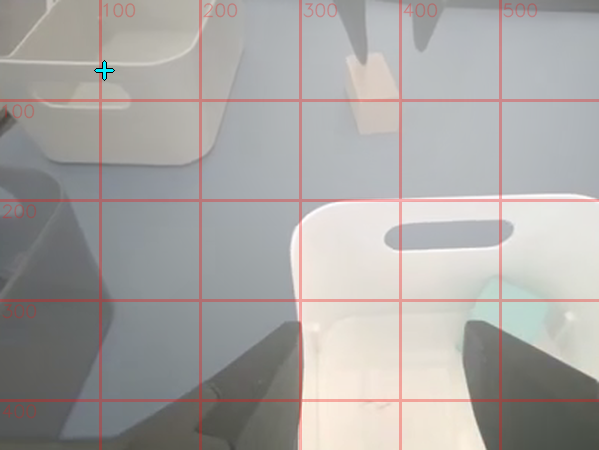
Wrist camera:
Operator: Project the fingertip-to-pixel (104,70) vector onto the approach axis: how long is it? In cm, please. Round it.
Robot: 19
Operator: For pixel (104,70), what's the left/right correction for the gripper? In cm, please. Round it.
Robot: 14 to the left
